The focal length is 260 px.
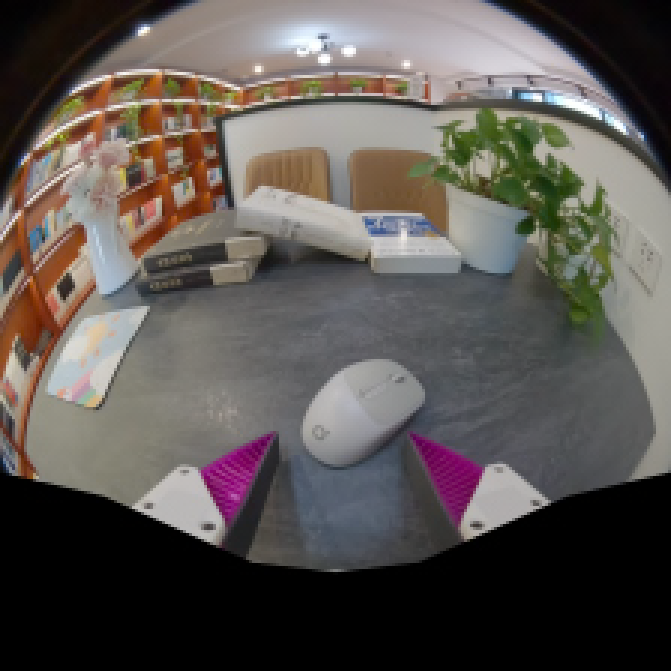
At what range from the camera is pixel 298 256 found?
0.429m

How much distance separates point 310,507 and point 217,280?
342mm

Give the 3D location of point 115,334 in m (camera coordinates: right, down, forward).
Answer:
(-0.358, -0.001, 0.308)

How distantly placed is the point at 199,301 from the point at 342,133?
118.5 cm

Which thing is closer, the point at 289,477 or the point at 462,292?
the point at 289,477

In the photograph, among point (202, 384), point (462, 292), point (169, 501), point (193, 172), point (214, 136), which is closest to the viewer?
point (169, 501)

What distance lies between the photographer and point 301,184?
1083mm

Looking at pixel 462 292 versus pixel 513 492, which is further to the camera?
pixel 462 292

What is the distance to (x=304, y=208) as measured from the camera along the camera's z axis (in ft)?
1.287

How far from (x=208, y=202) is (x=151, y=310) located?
3016 mm

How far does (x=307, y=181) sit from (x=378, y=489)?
124.3cm

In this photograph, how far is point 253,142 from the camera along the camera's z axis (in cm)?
102.4

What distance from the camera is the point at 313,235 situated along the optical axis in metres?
0.365

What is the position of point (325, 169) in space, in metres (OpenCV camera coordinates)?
(-0.052, -0.765, 1.039)

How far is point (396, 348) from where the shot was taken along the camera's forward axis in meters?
0.268

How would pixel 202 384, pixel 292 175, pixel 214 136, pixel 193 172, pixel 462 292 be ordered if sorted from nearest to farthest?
pixel 202 384
pixel 462 292
pixel 292 175
pixel 193 172
pixel 214 136

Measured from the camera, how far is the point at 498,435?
0.610 feet

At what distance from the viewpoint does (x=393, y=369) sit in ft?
0.704

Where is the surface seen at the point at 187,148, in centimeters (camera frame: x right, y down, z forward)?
(-174.5, -218.3, 206.0)

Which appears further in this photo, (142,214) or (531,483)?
(142,214)

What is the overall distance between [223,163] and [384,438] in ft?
4.888

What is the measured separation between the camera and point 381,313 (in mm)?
311

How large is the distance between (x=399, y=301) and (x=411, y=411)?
17.1 cm
